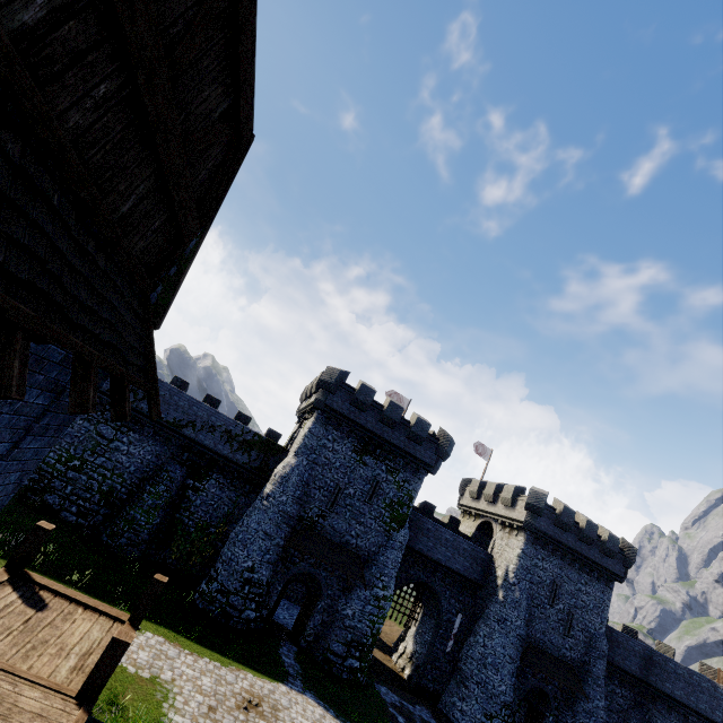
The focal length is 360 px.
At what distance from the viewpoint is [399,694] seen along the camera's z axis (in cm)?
2452

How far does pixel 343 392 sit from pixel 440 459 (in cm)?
909

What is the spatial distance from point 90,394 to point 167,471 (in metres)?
24.7

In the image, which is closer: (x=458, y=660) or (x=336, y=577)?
(x=336, y=577)

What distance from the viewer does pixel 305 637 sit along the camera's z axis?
23047mm

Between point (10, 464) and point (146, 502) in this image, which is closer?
point (10, 464)

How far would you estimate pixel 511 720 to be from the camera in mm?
25859

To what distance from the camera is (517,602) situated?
90.2 ft

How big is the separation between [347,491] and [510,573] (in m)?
15.2

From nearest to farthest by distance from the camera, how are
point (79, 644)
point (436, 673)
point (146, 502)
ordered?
point (79, 644) < point (146, 502) < point (436, 673)

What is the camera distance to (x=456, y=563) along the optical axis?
30.1 m

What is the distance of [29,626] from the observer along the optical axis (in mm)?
7156

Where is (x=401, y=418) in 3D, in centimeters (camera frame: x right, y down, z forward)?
(310, 441, 2792)

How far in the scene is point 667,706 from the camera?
2941 centimetres

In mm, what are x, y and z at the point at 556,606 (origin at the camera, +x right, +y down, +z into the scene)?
(15582, 19557, 28906)

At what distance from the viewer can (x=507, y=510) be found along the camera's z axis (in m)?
32.1

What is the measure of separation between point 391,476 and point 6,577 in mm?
21983

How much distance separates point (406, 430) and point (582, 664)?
76.1 feet

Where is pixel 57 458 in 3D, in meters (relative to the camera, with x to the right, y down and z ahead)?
(-20.07, 6.37, 23.83)

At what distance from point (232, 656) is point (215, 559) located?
834cm

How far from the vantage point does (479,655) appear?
86.5ft

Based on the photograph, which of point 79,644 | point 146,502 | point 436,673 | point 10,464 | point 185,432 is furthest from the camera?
point 436,673

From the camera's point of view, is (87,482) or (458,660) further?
(458,660)
